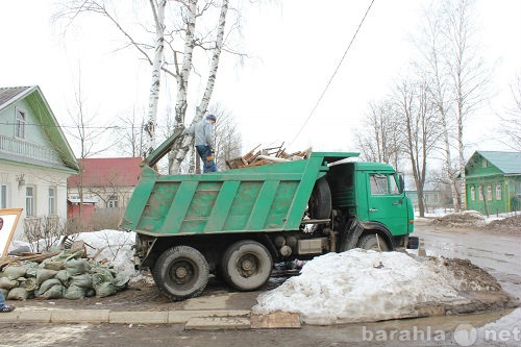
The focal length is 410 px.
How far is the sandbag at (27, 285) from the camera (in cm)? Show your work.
Edges: (18, 286), (36, 286)
True span ≈ 32.9 cm
Span in pixels = 36 − 18 = 18 px
Distance = focal length × true span ÷ span in pixels = 410 × 32.9 ÷ 18 = 749.4 cm
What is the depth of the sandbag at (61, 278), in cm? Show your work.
Edges: (56, 274), (68, 285)
True span ≈ 30.4 cm
Span in pixels = √((68 − 56)² + (285 − 274)²) = 16 px
Distance = focal length × true span ÷ span in pixels = 410 × 30.4 ÷ 16 = 779.0 cm
